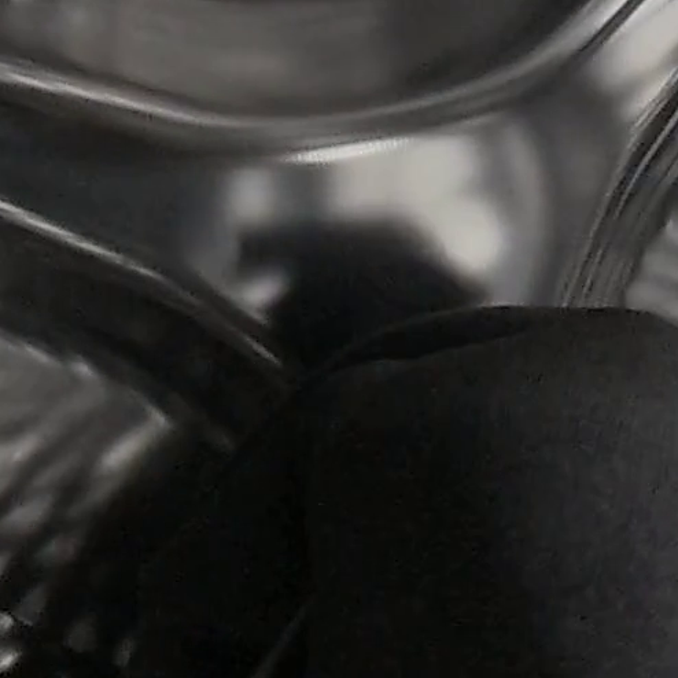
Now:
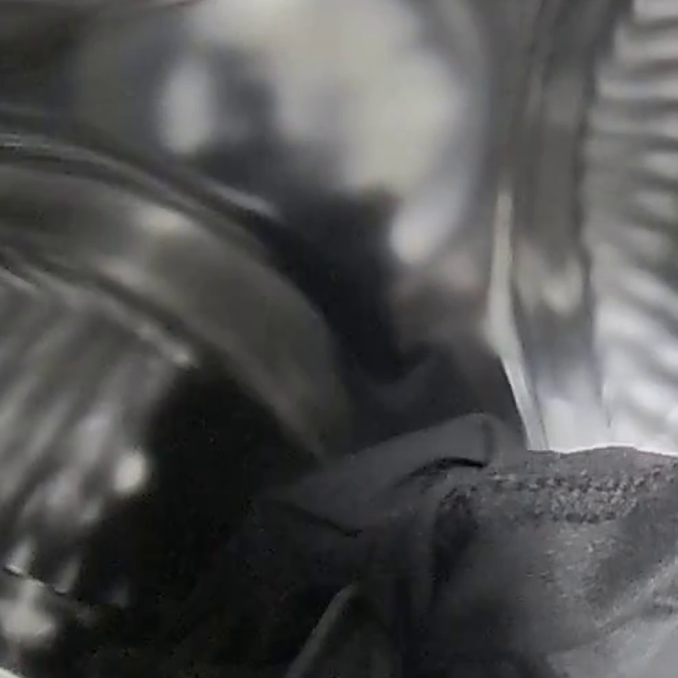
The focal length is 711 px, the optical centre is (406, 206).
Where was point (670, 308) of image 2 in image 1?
hidden
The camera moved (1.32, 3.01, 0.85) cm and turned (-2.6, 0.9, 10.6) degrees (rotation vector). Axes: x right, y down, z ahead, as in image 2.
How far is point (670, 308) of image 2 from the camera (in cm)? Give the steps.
Match in image 1: hidden, so can't triangulate
Depth ~ 24.4 cm
